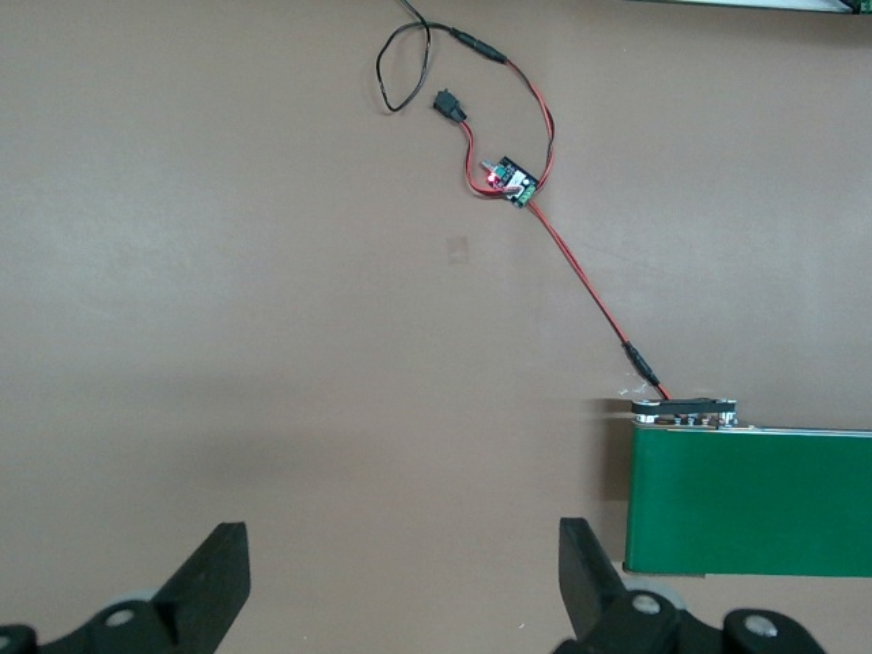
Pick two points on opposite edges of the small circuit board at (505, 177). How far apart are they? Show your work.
Real size ≈ 6.6 cm
Endpoints: (484, 161), (532, 197)
Size in the image = √((532 − 484)² + (197 − 161)²) = 60 px
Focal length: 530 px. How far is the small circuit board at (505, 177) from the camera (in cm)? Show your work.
Depth = focal length × real size ÷ size in the image = 530 × 6.6 ÷ 60 = 58.3 cm
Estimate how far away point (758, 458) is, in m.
0.53
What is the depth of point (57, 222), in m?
0.57
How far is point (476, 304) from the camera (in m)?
0.59
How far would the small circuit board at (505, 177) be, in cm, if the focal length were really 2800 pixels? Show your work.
Depth = focal length × real size ÷ size in the image = 2800 × 6.6 ÷ 60 = 308.0 cm
